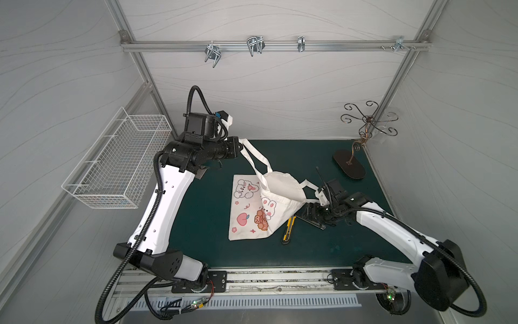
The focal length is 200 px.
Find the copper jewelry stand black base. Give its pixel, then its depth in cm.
(343, 158), 111.4 cm
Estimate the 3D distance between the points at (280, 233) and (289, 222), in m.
0.066
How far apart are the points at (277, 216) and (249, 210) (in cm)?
17.0
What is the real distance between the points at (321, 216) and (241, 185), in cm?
45.3
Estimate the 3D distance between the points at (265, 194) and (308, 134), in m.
0.610
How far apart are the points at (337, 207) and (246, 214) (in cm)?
44.2
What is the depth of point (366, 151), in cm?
125.2
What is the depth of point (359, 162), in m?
1.111
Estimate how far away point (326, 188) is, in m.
0.666
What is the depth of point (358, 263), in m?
0.676
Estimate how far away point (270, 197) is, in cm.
79.6
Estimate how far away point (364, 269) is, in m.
0.640
